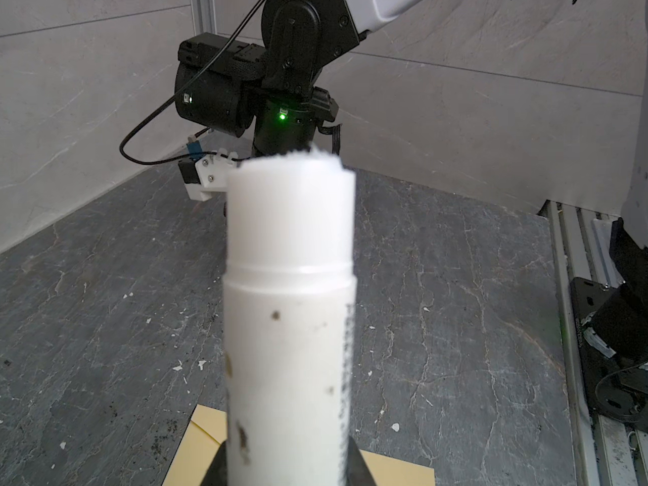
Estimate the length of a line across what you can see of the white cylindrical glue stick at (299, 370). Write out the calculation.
True span: about 2.2 cm
Endpoints: (225, 369), (351, 371)
Apparent span = sqrt((351 - 225)^2 + (371 - 369)^2) = 126 px
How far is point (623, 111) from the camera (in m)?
0.51
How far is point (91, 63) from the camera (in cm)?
54.7
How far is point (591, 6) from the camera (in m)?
0.47
